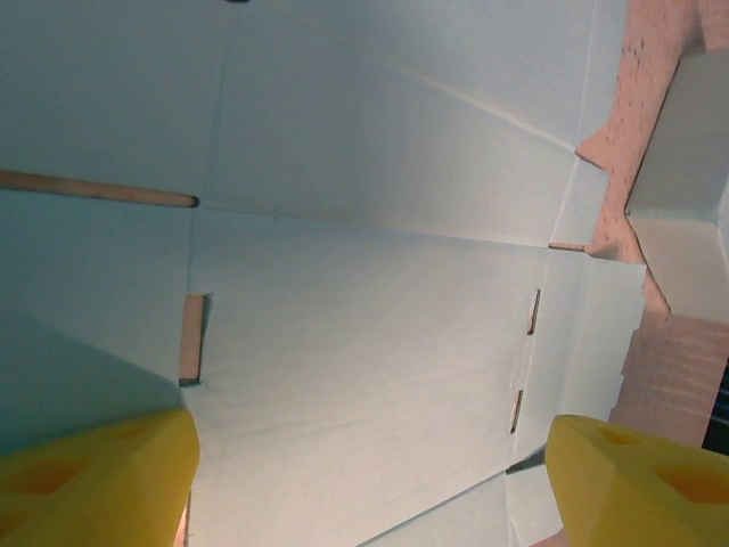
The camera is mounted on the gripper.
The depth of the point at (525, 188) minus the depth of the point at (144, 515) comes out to 9.3 centimeters.
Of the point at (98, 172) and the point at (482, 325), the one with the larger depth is the point at (482, 325).
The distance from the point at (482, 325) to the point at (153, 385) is 11.5 centimeters.
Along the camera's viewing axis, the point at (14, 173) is 7.0 centimeters out.
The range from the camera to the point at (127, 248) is 8.2 centimeters.
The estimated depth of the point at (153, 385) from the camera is 9.0 centimeters.
